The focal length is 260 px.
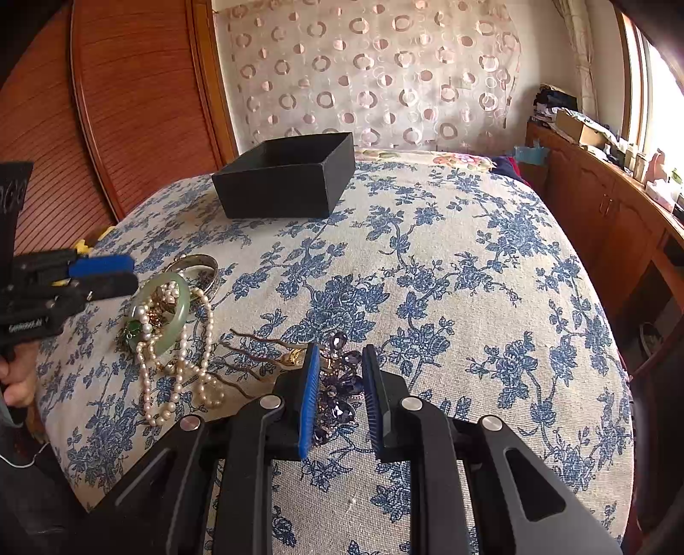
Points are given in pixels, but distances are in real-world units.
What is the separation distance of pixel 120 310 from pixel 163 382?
0.119 m

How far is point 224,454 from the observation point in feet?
0.206

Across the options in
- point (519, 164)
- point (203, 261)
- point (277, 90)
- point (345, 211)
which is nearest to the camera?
point (203, 261)

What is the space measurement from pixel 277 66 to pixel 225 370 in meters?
2.307

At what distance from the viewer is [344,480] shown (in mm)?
95

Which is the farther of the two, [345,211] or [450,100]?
[450,100]

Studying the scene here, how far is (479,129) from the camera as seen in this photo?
153.2 centimetres

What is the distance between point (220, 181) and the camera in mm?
239

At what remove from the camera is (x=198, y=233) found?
0.864ft

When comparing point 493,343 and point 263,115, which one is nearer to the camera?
point 493,343

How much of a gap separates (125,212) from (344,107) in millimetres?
1709

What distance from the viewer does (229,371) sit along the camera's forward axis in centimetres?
14.1

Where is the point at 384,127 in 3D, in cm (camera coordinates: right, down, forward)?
(34.2, -125.8, 176.1)

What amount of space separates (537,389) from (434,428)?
9.5 centimetres

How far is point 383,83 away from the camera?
4.913 ft

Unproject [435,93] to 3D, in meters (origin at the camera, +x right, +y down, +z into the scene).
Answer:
(0.699, -1.439, 1.456)

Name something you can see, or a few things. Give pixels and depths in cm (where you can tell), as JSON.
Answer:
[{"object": "blue floral cloth", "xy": [470, 278], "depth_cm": 17.4}, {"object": "jade bangle", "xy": [182, 310]}, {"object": "wooden cabinet", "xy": [599, 205]}, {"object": "purple jewelled hair comb", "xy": [338, 384], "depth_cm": 12.6}]

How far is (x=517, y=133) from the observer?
4.728 ft
